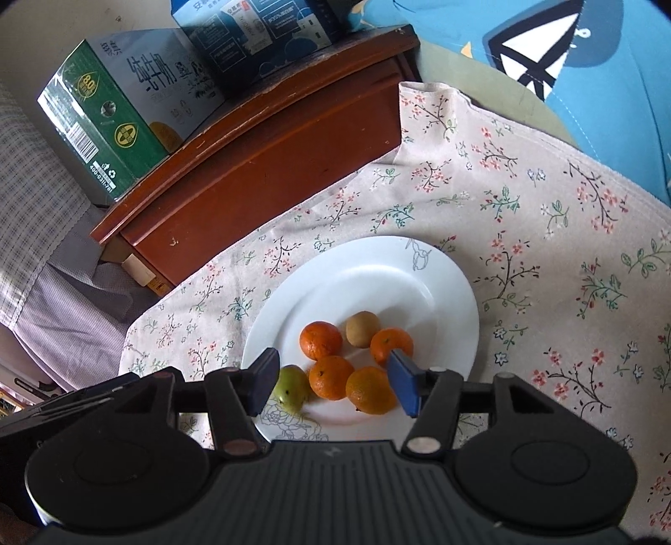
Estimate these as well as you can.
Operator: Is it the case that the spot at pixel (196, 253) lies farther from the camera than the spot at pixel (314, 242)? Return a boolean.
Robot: true
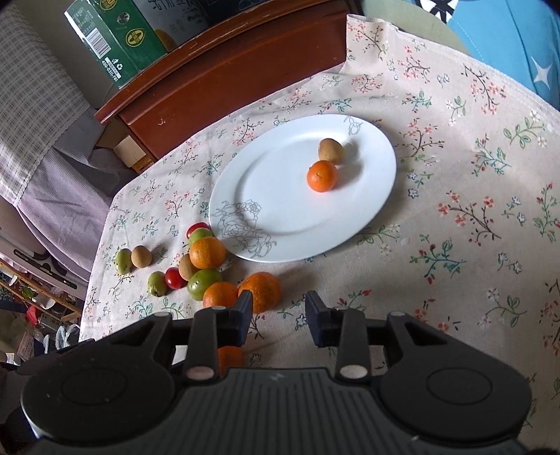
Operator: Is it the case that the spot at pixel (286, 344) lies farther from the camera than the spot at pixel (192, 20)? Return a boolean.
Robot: false
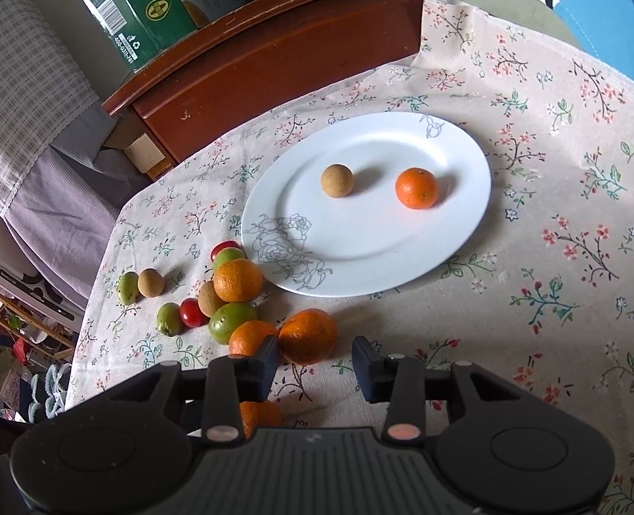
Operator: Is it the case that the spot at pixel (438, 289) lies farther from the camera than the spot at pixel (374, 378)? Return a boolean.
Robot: true
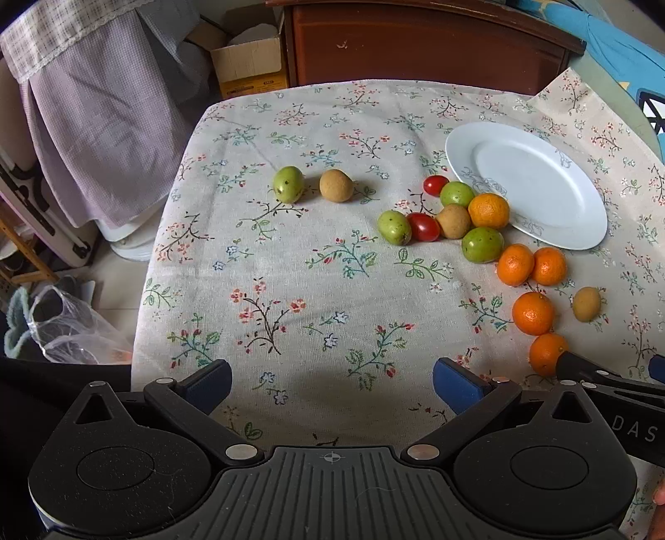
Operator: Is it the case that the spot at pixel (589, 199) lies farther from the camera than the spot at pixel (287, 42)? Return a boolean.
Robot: false
